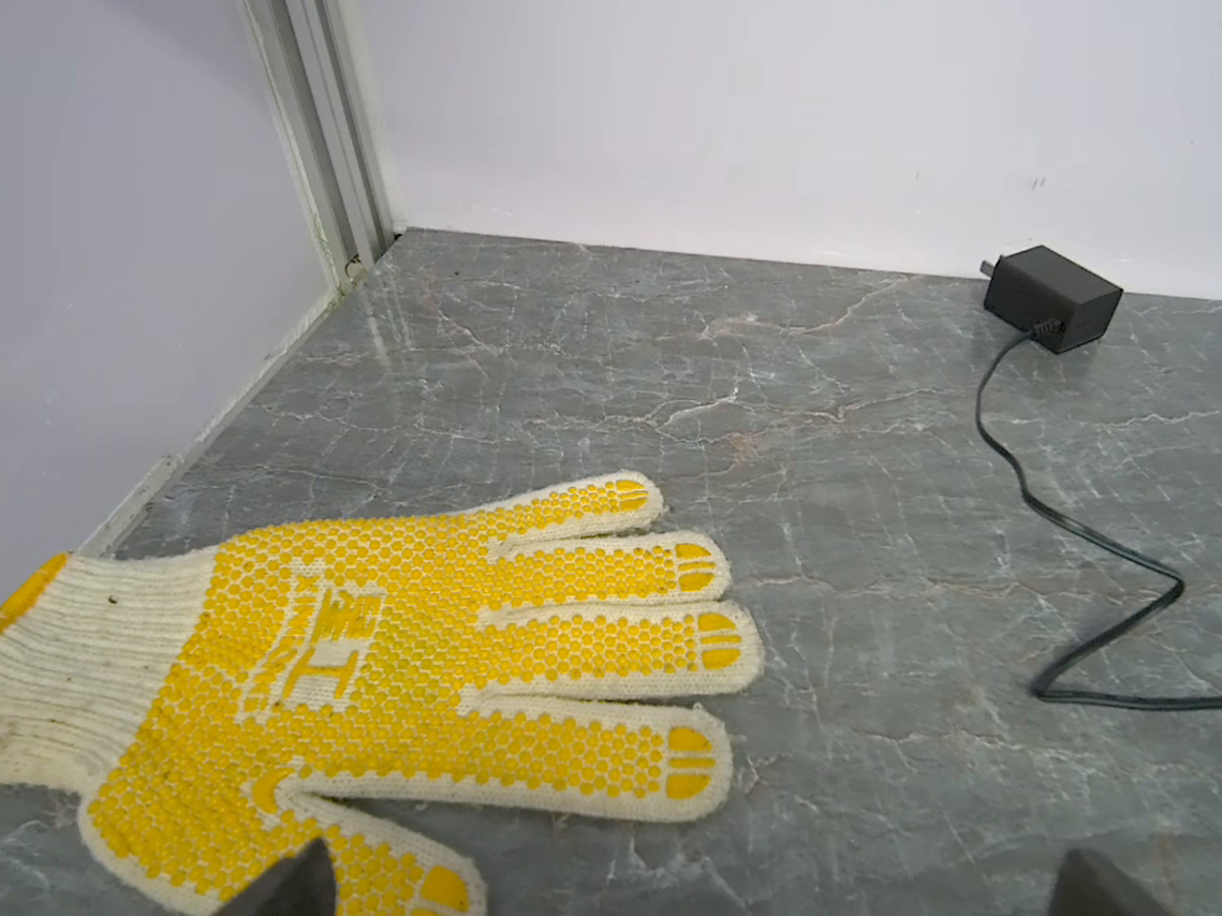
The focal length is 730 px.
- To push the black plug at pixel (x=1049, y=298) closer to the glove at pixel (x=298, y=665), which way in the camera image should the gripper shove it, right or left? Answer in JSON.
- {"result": "left"}
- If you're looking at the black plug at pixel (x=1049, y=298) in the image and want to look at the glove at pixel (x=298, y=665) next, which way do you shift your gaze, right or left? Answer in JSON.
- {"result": "left"}
